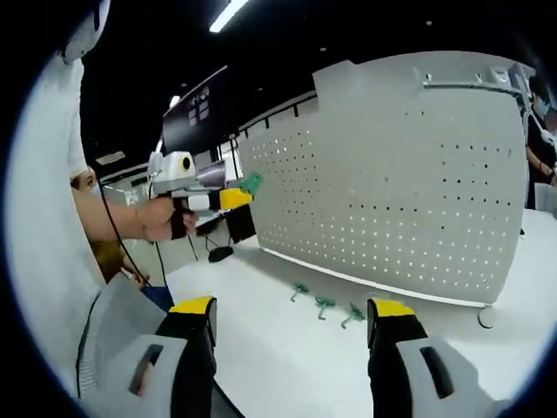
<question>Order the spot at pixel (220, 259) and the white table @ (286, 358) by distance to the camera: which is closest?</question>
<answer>white table @ (286, 358)</answer>
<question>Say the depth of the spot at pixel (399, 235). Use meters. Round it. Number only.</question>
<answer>0.29</answer>
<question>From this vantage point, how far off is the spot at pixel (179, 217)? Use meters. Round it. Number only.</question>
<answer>0.27</answer>
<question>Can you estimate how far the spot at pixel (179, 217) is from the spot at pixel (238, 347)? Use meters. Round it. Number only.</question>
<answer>0.25</answer>
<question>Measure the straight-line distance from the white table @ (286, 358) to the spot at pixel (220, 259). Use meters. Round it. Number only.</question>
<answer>0.46</answer>
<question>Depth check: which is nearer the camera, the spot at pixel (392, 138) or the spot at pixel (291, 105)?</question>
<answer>spot at pixel (392, 138)</answer>
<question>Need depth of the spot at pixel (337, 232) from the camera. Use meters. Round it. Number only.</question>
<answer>0.39</answer>
